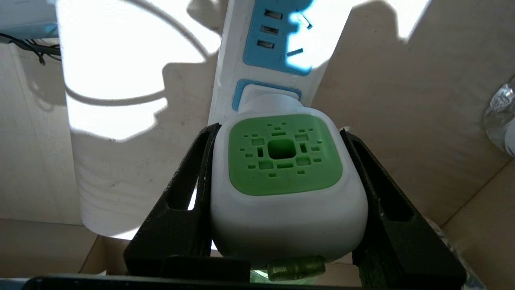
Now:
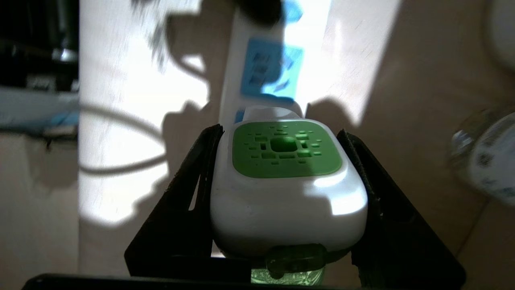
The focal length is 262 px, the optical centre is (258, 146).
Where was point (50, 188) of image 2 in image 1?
[51, 103]
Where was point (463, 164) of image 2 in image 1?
[501, 122]
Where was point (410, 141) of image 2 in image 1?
[446, 91]
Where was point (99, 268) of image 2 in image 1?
[97, 193]
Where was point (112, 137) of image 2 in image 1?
[99, 54]
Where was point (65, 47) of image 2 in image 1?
out of view
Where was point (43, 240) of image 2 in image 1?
[50, 152]
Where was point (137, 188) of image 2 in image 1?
[132, 117]
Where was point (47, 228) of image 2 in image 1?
[52, 142]
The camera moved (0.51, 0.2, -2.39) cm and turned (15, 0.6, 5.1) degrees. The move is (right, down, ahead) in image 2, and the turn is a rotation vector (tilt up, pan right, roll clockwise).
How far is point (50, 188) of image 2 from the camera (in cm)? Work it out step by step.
Same point in image 1: (51, 103)
Lens distortion: small
Without the rotation = (51, 103) rotated by (-15, -0.6, -5.1) degrees = (46, 191)
Disparity in x = 46 - 50 = -4 px, too small to triangulate
Depth ≈ 98.2 cm
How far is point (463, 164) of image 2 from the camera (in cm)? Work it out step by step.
Same point in image 1: (501, 122)
Lens distortion: small
Without the rotation = (501, 122) rotated by (-15, -0.6, -5.1) degrees = (496, 169)
Disparity in x = 496 - 463 = 33 px
Pixels from centre = 496 - 258 = 238 px
Depth = (focal length × move right - pixels from centre × move ahead) / disparity = (262 × 0.51 - 238 × (-2.39)) / 33 = (133.62 - (-568.82)) / 33 = 702.44 / 33 = 21.3 cm
